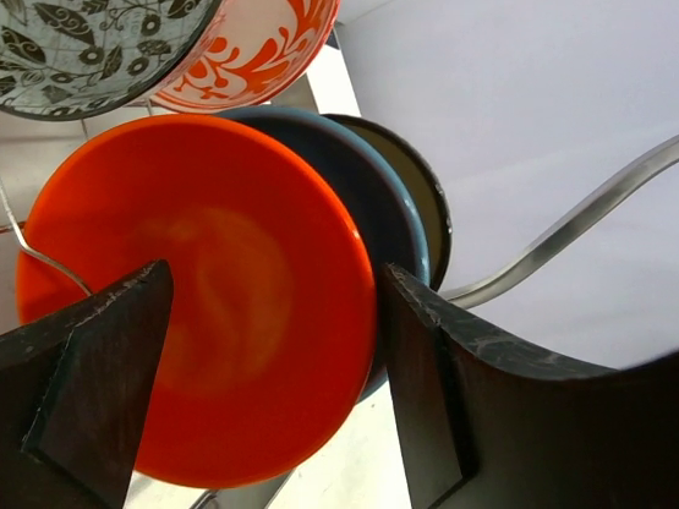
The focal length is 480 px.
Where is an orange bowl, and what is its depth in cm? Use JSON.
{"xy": [213, 302], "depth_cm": 15.9}
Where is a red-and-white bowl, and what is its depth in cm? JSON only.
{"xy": [288, 9], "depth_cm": 23.3}
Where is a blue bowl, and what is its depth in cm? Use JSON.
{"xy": [379, 198], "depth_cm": 16.2}
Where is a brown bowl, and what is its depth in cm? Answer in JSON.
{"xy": [427, 198], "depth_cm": 20.9}
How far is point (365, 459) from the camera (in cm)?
38.3
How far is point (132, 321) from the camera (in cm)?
11.6
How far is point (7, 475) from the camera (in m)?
0.07
